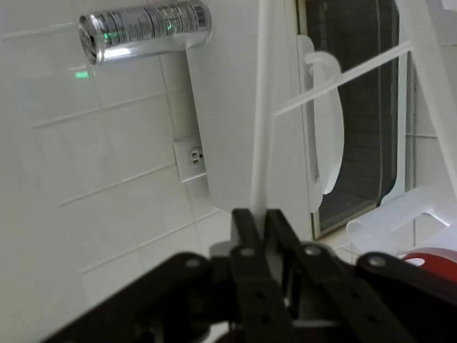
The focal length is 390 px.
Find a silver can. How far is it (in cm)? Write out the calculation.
Position in the image: (132, 32)
Edge pixels: (81, 40), (210, 19)
Span in the image = sqrt((210 - 81)^2 + (40 - 19)^2) = 131 px
Actual span: about 16.2 cm
Distance = focal length * actual span / span in the image = 390 * 16.2 / 131 = 48.2 cm
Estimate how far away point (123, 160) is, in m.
0.595
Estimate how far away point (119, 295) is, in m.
0.104
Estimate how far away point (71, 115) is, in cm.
54.6
